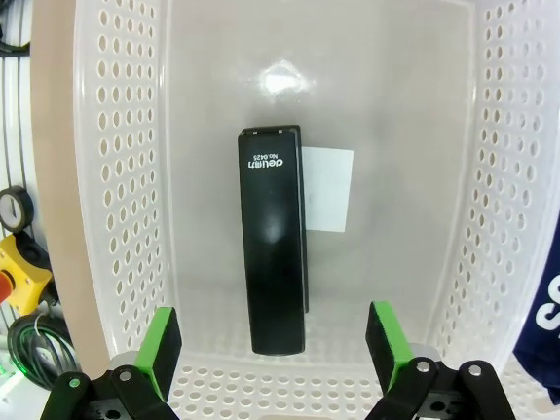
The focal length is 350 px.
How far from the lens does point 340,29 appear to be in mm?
177

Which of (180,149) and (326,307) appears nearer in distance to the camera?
(180,149)

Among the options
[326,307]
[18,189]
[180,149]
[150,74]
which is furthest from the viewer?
[18,189]

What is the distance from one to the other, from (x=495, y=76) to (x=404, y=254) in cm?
12.3

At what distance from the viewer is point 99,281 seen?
0.152 m

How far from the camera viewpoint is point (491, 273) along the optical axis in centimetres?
17.0

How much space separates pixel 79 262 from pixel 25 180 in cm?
22.6

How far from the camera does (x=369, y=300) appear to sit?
0.227 m

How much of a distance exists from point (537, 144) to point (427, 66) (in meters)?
0.078

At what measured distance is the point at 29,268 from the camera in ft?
1.153

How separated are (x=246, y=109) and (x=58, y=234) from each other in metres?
0.169

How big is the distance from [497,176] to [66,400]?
0.212 metres

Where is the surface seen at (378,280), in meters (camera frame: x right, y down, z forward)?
(0.064, 0.046, 0.222)

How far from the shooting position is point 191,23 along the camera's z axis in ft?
0.589

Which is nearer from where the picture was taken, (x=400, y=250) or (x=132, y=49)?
(x=132, y=49)

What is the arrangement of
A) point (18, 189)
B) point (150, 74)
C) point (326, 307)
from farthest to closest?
point (18, 189) > point (326, 307) > point (150, 74)

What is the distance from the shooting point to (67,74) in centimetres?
19.4

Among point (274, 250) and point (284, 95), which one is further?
point (284, 95)

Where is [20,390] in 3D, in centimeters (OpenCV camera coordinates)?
(-40.6, 28.5, 39.5)

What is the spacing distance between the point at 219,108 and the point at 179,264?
105 mm

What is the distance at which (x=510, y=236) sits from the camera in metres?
0.155

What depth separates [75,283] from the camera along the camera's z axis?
0.241 meters

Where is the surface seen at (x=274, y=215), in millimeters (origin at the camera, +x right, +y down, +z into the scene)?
(-3, 3, 166)
